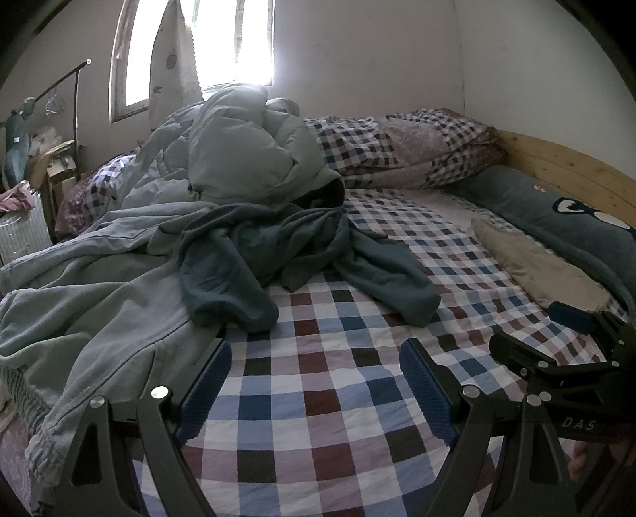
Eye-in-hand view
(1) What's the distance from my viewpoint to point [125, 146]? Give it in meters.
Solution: 0.880 m
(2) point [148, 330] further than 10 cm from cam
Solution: yes
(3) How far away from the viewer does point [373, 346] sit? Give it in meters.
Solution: 0.224 m
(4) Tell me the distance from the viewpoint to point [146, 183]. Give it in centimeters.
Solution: 46.1 cm
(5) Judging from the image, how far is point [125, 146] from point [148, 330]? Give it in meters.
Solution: 1.320 m
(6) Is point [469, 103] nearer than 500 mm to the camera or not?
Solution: no
